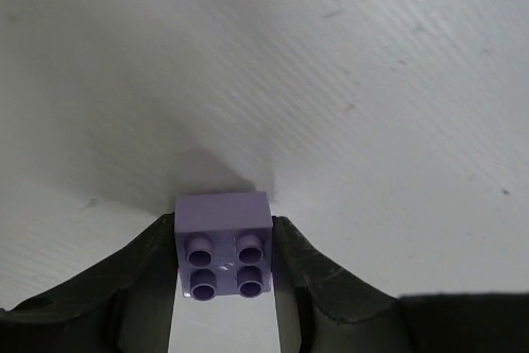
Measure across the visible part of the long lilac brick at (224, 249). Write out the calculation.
True span ≈ 3.6 cm
Opposite edges: (221, 193), (228, 295)
Span in the image = √((228 - 221)² + (295 - 193)²) = 102 px
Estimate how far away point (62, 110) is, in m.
0.12
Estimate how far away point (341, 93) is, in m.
0.14
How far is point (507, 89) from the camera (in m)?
0.14
